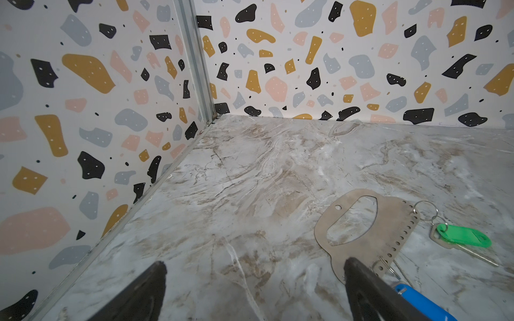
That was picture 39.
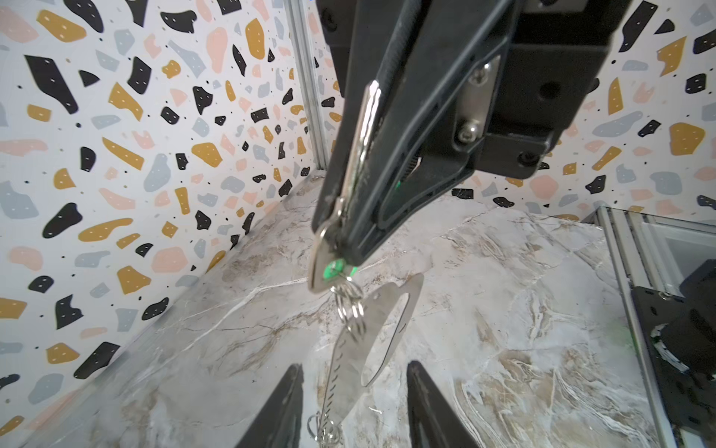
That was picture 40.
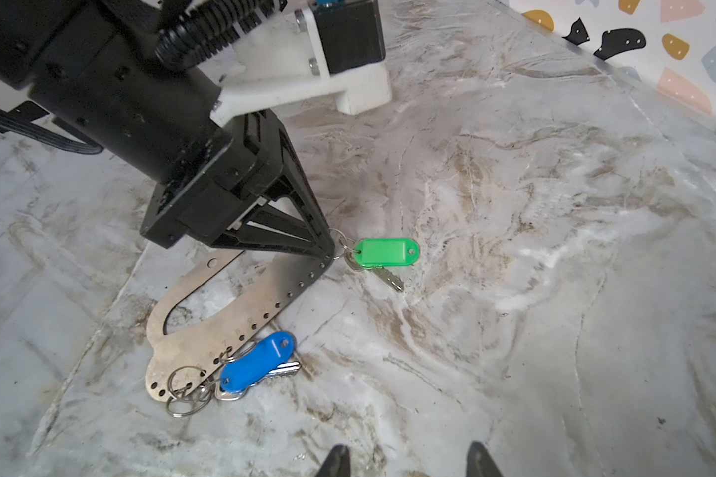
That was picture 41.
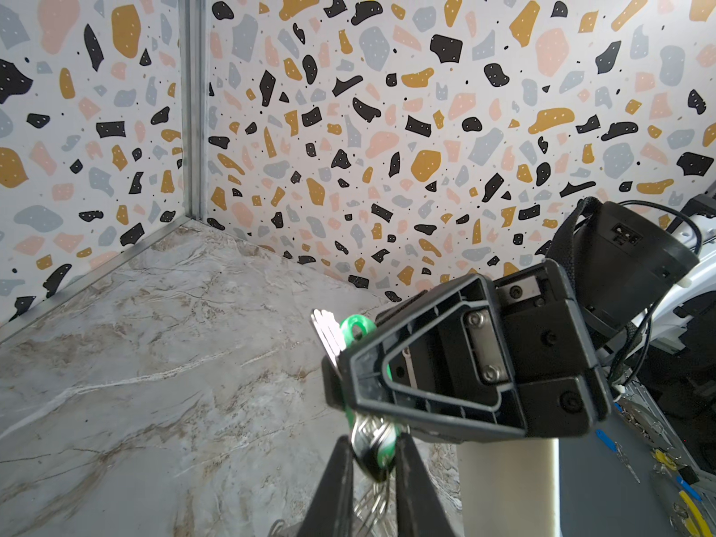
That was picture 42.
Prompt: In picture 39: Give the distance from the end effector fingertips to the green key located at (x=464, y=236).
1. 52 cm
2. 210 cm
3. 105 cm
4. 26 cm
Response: 4

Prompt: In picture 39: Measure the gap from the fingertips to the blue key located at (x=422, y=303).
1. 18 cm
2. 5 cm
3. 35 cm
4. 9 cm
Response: 1

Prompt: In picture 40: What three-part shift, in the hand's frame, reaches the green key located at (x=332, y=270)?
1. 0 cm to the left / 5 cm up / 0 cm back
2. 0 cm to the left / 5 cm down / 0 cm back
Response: 1

